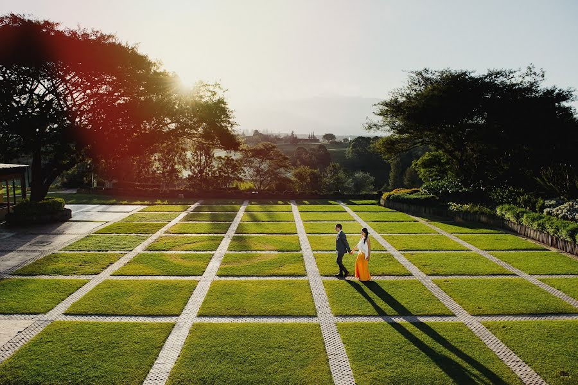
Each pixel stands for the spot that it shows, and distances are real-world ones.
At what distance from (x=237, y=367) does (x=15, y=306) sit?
671 cm

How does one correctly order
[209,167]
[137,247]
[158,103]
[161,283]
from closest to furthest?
[161,283], [137,247], [158,103], [209,167]

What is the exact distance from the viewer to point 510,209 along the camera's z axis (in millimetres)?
19531

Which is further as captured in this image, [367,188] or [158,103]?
[367,188]

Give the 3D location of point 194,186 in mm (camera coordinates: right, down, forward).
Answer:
(-9654, -593, 37562)

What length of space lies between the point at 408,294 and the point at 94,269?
1037cm

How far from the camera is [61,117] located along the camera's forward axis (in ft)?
68.7

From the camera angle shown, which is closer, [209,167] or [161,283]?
[161,283]

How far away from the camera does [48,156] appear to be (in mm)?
21938

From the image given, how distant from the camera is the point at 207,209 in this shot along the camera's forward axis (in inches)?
998

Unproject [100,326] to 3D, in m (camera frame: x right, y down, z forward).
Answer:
(-4.45, 3.16, 8.65)

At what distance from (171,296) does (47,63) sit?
1712cm

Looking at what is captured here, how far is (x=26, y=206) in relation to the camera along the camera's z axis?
19.8 metres

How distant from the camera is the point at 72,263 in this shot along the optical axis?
13.2 meters

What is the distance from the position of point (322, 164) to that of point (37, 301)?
2520 inches

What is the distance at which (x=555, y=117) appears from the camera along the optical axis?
2522 centimetres

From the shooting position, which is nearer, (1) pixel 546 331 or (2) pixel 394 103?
(1) pixel 546 331

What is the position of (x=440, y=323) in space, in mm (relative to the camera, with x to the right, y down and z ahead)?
(3692, 3198, 8938)

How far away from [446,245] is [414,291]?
6360mm

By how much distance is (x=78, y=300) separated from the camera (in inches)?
397

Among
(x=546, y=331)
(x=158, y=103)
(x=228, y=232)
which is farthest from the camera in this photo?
(x=158, y=103)

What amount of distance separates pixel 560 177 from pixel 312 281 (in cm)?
1749

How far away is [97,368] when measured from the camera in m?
6.97
